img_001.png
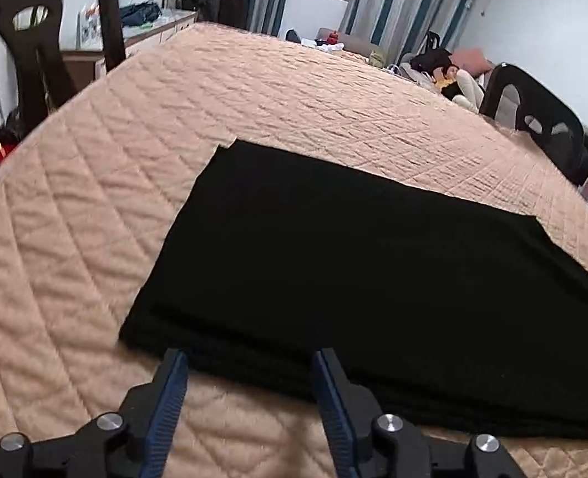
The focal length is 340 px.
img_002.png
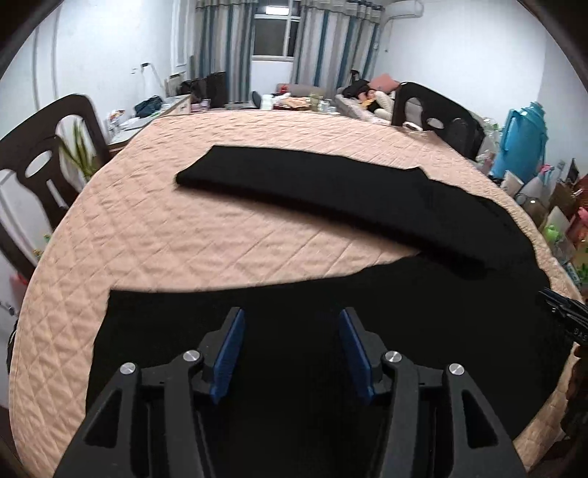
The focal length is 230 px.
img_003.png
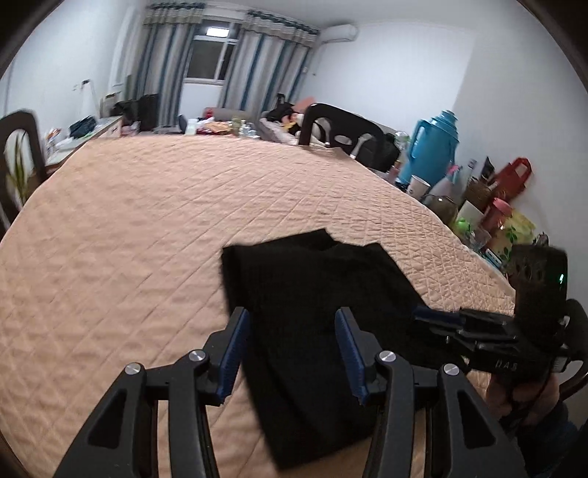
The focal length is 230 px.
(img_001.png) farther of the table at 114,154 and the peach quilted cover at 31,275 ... The table
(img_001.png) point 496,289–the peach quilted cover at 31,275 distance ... 274 mm
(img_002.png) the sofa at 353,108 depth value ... 2283 mm
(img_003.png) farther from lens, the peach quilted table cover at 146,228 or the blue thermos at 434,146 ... The blue thermos
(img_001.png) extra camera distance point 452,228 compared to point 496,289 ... 38 mm
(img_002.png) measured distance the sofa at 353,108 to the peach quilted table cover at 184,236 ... 2866 mm
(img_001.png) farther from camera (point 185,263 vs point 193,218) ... Point 193,218
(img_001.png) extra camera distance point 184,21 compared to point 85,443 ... 2159 mm
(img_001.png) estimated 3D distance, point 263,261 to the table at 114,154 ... 131 mm
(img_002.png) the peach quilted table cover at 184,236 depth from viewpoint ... 194 mm
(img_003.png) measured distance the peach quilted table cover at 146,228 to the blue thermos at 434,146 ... 854 mm
